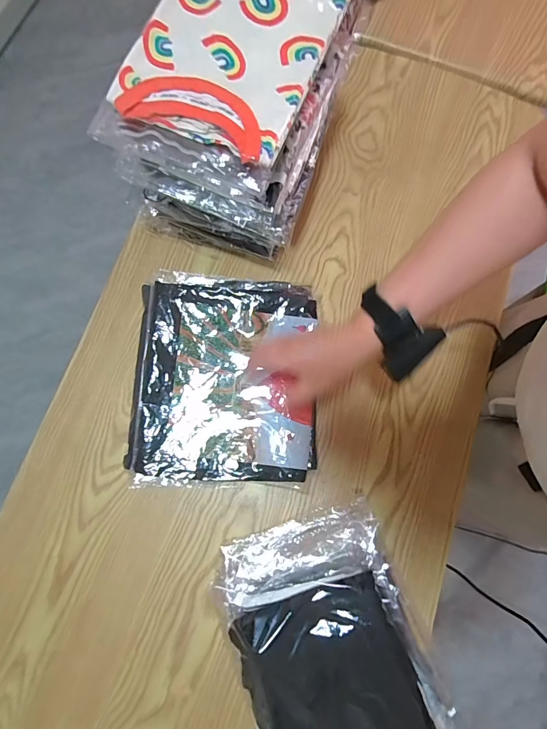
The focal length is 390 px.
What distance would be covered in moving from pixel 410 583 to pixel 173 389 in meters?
0.402

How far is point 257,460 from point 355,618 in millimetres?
204

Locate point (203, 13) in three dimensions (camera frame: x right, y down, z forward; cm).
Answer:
(-7.9, -39.3, 43.3)

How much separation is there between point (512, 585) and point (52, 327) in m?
1.749

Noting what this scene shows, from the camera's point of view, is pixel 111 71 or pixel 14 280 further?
pixel 111 71

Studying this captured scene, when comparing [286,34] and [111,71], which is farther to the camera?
[111,71]

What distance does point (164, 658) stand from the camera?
0.496 metres

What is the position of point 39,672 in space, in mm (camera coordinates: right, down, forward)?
(-295, 388, 486)

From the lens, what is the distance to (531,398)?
42.9cm

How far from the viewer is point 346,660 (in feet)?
1.277

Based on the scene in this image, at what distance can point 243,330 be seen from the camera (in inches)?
21.12

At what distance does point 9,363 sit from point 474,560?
1.711m

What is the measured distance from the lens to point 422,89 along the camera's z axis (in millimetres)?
683

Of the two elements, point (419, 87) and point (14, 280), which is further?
point (14, 280)

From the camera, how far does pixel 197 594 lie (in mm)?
512

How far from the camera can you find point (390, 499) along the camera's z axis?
53.3cm

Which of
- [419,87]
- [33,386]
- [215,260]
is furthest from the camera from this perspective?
[33,386]

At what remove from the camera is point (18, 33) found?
5.485 ft

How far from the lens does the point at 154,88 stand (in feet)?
1.362

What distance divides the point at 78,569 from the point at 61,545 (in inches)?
1.62

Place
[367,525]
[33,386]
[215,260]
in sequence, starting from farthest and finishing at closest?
[33,386] → [215,260] → [367,525]

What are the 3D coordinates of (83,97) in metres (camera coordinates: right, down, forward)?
(-0.779, -1.091, 1.578)

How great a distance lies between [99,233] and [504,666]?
6.276 ft
